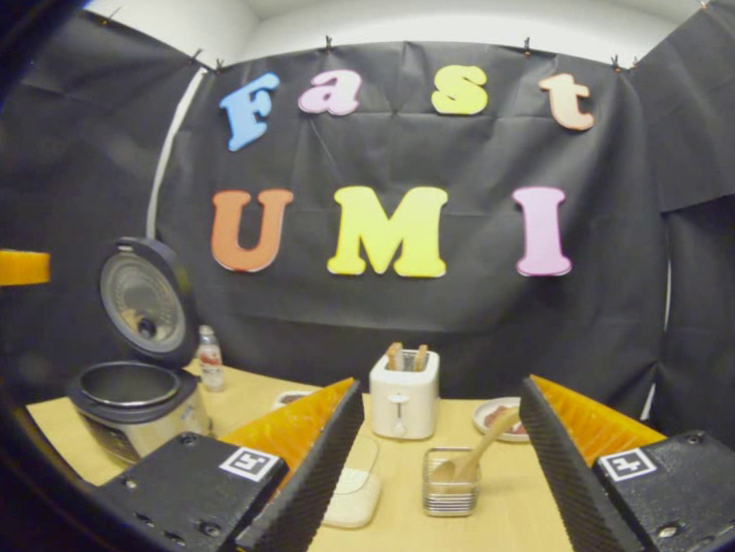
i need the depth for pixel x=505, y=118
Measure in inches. 35.0 inches.
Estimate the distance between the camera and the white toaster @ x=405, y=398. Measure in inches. 21.6 inches.
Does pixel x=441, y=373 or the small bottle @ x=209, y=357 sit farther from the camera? Pixel x=441, y=373.
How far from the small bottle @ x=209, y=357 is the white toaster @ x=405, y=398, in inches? 20.0 inches.
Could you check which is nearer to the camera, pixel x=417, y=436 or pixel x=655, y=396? Pixel x=417, y=436.
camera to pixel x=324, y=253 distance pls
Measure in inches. 39.2 inches.
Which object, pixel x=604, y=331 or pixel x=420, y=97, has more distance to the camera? Pixel x=420, y=97.
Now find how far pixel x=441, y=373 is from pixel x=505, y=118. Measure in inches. 38.0 inches.
